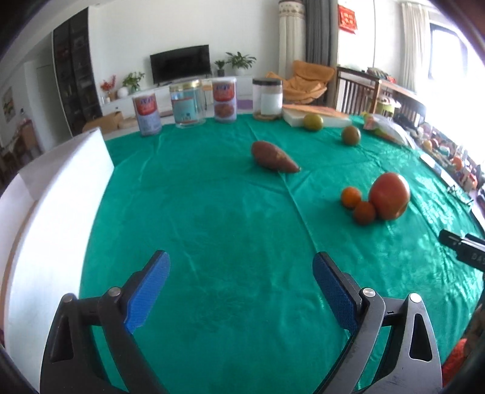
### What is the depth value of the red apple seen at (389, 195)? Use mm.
180 millimeters

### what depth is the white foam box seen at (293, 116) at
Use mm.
441 millimeters

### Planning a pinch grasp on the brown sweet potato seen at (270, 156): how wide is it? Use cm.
3.7 centimeters

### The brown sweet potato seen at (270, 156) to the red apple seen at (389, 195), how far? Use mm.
184 millimeters

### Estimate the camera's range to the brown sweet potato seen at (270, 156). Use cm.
28.1 centimeters

